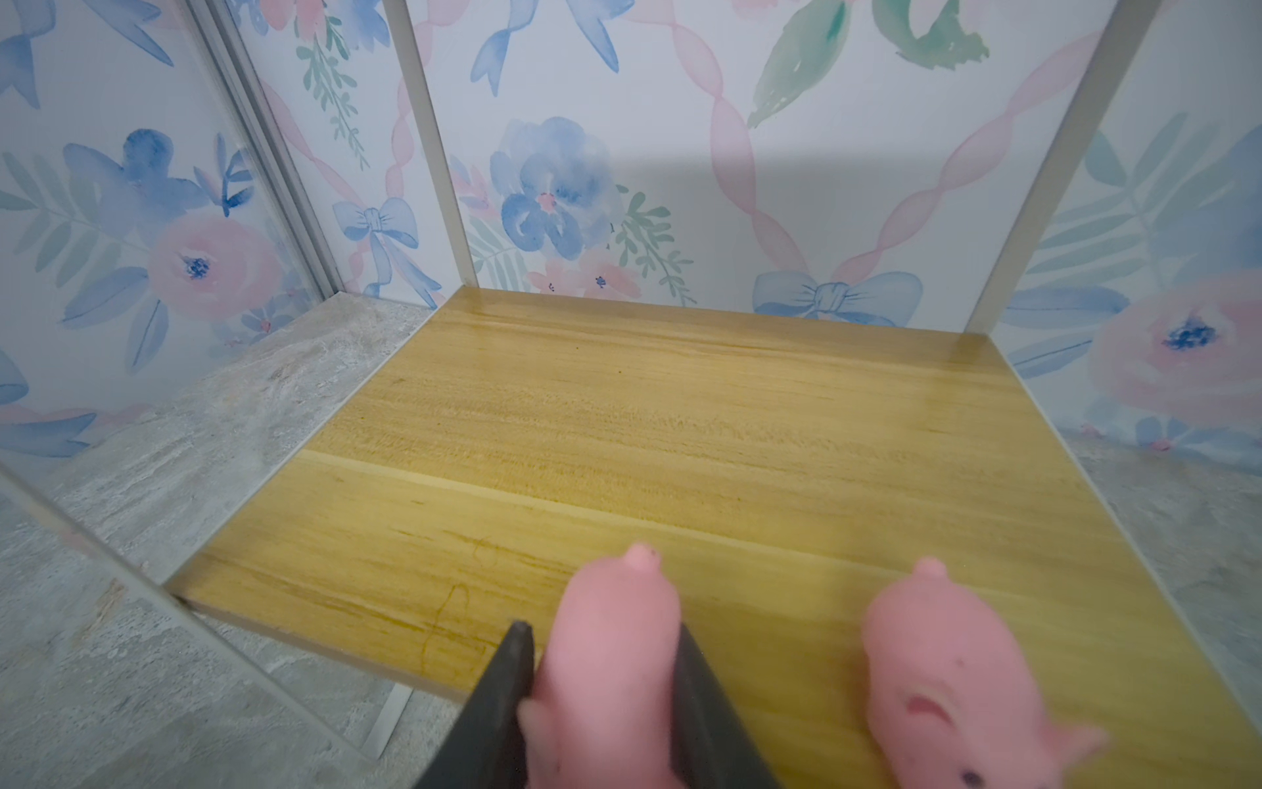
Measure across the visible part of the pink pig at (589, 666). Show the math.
Real size ≈ 2.4 cm
Edges: (539, 667), (673, 666)
Size in pixels = √((673 - 539)² + (667 - 666)²) = 134 px
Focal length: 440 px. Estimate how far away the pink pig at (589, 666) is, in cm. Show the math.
Depth = focal length · real size / size in pixels = 440 · 2.4 / 134 = 7.9 cm
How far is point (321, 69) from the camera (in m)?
0.503
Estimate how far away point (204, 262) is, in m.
0.552
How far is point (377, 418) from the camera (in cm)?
19.5
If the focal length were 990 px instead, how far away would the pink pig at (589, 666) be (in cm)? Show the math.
Depth = focal length · real size / size in pixels = 990 · 2.4 / 134 = 17.7 cm
